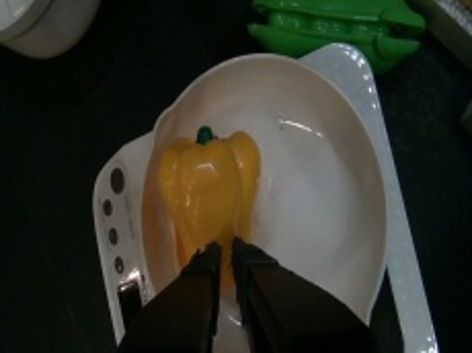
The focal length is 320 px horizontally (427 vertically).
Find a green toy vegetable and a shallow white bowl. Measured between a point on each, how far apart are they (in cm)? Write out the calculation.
Green toy vegetable: pixel (337, 19), depth ~ 17.0 cm
Shallow white bowl: pixel (327, 204), depth ~ 16.1 cm
Gap in the image plane ~ 7.4 cm
Depth gap = 17.0 - 16.1 = 0.9 cm
Total distance = sqrt(gap in the image plane**2 + depth gap**2) = sqrt(7.4**2 + 0.9**2) = 7.5 cm
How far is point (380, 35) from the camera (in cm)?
16.4
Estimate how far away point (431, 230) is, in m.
0.180
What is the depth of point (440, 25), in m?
0.172
